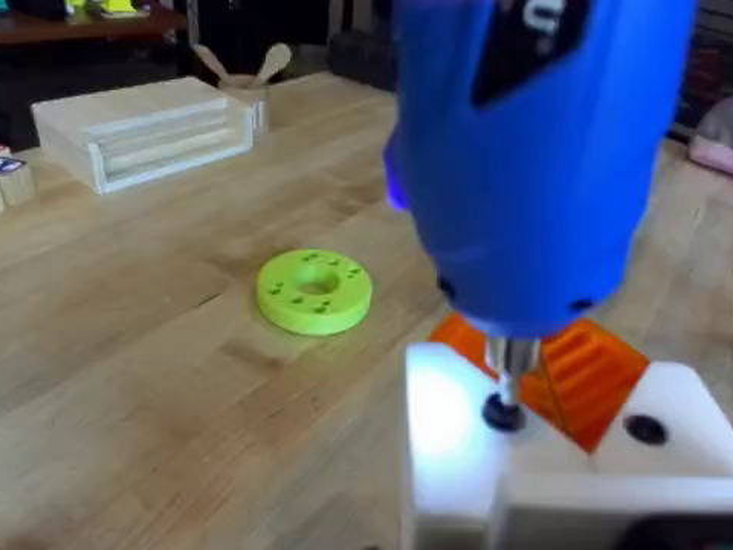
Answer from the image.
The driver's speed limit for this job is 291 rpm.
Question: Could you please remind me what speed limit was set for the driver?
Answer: 291 rpm

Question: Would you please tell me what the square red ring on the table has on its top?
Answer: The ring is actually round and lime green, and it has small dark marks on its top.

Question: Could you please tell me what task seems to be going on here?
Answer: A powered driver seems to be lined up with a dark, round fastener or hole in a white part, perhaps to drive a screw.

Question: is the wooden box located at (144,136) nearer to camera compared to the lime-green disc located at (313,291)
Reply YES or NO.
Answer: NO

Question: What's the distance to the spot at (11,280) from the camera position? (Unit: centimeters)
Answer: 43.0

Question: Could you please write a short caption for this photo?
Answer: A blue tool is held over white and orange parts on a wooden tabletop, with other items nearby.

Question: The spot at (153,365) is how far from the camera? (Unit: centimeters)
Answer: 37.5

